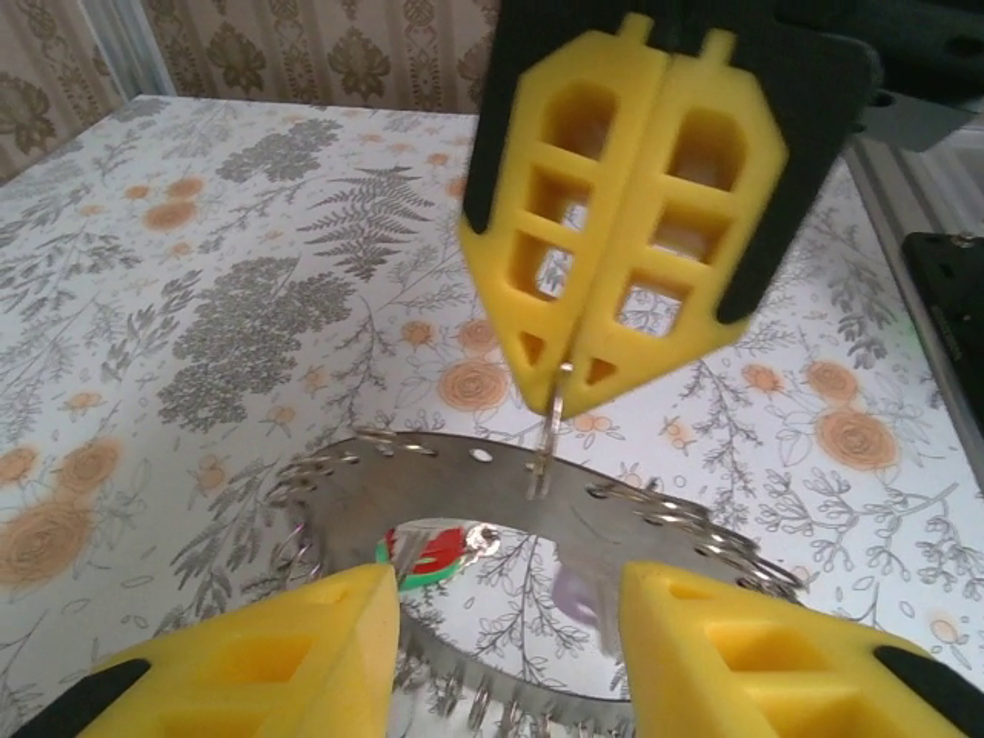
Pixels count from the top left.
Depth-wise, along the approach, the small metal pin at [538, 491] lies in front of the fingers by 2.6 centimeters.
